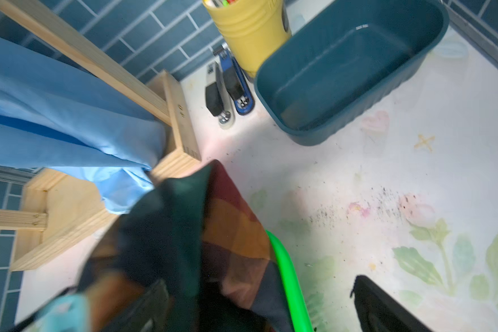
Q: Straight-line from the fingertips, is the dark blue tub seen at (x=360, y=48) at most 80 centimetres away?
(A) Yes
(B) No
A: A
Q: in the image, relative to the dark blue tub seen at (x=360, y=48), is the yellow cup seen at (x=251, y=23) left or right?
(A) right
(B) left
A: B
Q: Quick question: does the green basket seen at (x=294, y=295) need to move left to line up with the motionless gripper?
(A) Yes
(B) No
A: A
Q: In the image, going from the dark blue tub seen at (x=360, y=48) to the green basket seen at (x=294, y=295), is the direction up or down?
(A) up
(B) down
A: B
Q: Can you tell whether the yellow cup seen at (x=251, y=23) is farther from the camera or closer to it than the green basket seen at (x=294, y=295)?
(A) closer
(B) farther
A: B
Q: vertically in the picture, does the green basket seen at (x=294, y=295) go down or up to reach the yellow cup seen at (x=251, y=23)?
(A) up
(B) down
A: A
